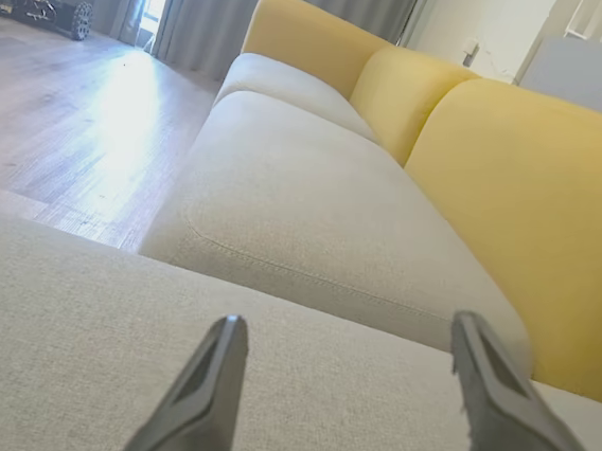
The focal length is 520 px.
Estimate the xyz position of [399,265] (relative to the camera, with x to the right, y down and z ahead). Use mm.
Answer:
(137, 56, 713)

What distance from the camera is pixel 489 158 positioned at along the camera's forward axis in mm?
1171

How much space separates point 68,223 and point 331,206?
692 mm

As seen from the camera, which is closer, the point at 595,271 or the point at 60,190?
the point at 595,271

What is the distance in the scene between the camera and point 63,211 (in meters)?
1.254

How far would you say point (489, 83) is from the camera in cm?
147.6

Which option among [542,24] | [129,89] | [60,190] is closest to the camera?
[60,190]

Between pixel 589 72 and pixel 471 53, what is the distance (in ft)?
3.024

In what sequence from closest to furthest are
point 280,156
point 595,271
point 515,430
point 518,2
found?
point 515,430 → point 595,271 → point 280,156 → point 518,2

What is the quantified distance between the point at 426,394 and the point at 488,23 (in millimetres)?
2252

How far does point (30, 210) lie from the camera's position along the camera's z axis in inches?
46.80

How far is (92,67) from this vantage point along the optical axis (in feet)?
8.674

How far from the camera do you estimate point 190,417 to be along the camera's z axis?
0.259ft

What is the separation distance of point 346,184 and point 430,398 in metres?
0.622

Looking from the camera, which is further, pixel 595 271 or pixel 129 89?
pixel 129 89

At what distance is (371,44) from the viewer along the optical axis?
2.788m

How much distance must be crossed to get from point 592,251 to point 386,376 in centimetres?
52.1

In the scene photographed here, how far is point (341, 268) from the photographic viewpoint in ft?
2.165

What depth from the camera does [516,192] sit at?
1012 mm

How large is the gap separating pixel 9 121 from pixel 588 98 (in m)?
1.677

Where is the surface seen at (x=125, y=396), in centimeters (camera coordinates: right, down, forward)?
(-9.6, 9.4, 28.2)

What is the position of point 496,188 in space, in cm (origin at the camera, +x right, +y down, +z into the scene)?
(41.7, -7.8, 109.1)

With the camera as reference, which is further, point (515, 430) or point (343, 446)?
point (343, 446)
